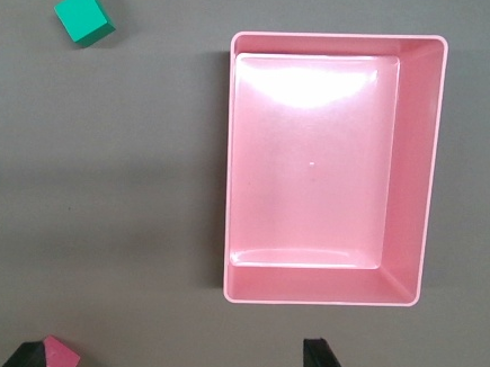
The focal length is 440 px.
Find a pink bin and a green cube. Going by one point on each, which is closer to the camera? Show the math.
Pink bin: at (335, 112), depth ~ 58.7 cm
Green cube: at (82, 16), depth ~ 52.7 cm
Compare the depths: 52.7 < 58.7
Closer to the camera: green cube
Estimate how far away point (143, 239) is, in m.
0.630
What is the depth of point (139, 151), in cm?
60.6
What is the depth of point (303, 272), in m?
0.613
